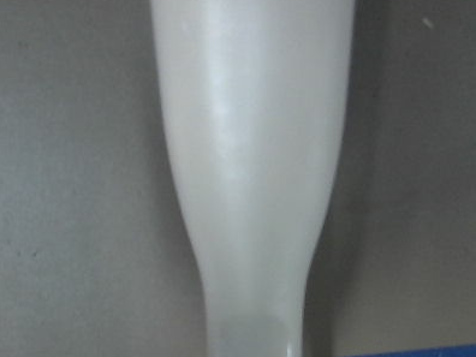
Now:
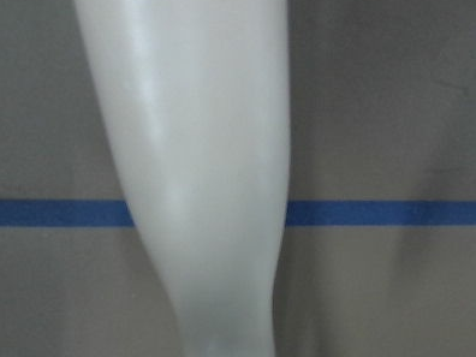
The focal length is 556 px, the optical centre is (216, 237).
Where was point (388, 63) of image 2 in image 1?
[390, 236]
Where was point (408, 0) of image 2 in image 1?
[398, 185]
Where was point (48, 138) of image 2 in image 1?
[100, 332]
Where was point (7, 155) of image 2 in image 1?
[67, 349]
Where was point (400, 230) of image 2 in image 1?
out of view
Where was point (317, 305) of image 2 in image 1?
out of view
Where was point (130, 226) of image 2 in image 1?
out of view
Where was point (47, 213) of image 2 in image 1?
out of view
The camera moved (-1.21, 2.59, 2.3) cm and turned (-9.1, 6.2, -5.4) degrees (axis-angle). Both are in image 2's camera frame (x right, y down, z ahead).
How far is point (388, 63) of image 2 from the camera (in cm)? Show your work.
Same point in image 1: (390, 236)
Lens distortion: small
Without the rotation = (390, 236) rotated by (9.1, -6.2, 5.4) degrees = (331, 162)
Shift in y = 162 - 63 = 99 px
Pixels from centre = 162 - 237 = -75 px
Depth = (focal length * move down - pixels from centre * move ahead) / shift = (556 * 2.59 - (-75) * 2.3) / 99 = (1440.04 - (-172.5)) / 99 = 1612.54 / 99 = 16.3 cm
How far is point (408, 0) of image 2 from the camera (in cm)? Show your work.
Same point in image 1: (398, 185)
Lens distortion: small
Without the rotation = (398, 185) rotated by (9.1, -6.2, 5.4) degrees = (345, 112)
Shift in y = 112 - 0 = 112 px
Pixels from centre = 112 - 237 = -125 px
Depth = (focal length * move down - pixels from centre * move ahead) / shift = (556 * 2.59 - (-125) * 2.3) / 112 = (1440.04 - (-287.5)) / 112 = 1727.54 / 112 = 15.4 cm
